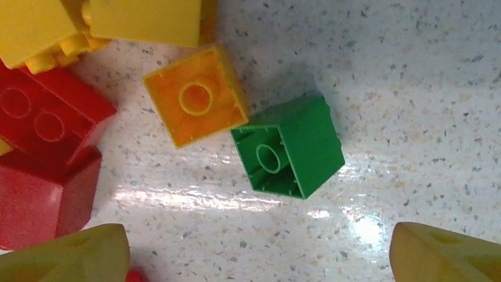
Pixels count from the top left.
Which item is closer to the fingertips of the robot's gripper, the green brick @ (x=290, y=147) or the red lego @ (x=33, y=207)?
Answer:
The green brick
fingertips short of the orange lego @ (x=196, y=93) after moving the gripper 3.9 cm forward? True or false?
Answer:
True
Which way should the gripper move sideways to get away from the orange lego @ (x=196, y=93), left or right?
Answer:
Right
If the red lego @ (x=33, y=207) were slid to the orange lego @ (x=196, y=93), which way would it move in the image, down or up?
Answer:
Up
